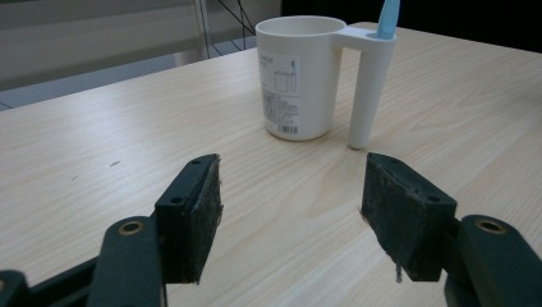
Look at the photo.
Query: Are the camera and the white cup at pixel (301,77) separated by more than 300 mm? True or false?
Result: False
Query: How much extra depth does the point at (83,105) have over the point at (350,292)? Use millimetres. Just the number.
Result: 188
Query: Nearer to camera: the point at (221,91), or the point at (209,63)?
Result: point at (221,91)
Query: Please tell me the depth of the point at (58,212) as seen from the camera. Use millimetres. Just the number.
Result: 199
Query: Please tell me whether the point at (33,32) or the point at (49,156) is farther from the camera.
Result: point at (33,32)
